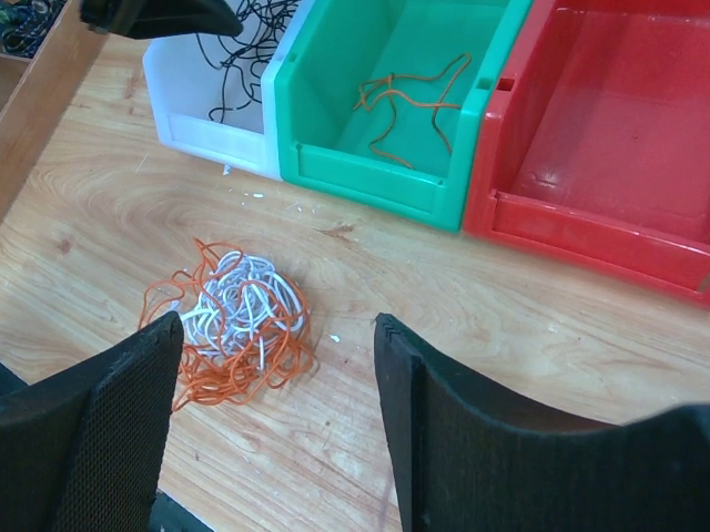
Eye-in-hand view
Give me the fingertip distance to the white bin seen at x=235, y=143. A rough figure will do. 0.21 m
